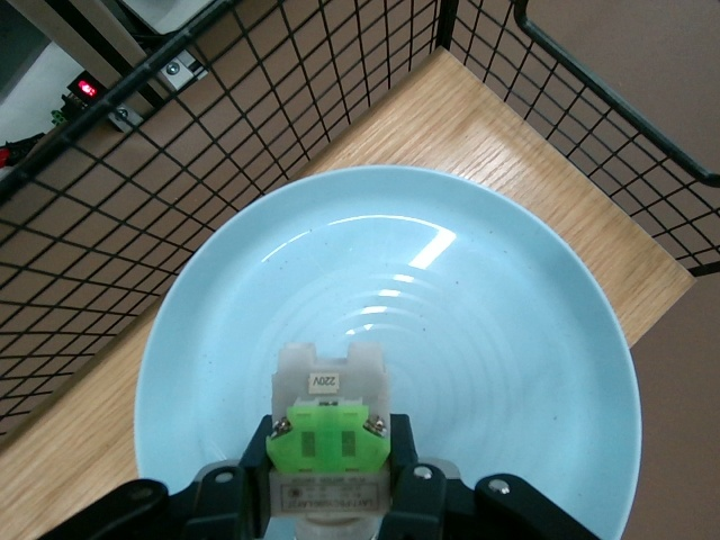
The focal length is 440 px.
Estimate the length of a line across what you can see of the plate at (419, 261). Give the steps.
Actual span ≈ 18.0 cm
Edges: (158, 315), (632, 366)
Span in pixels = √((632 − 158)² + (366 − 315)²) = 477 px
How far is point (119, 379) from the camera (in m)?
0.19
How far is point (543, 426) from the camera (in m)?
0.17
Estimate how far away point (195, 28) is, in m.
0.11
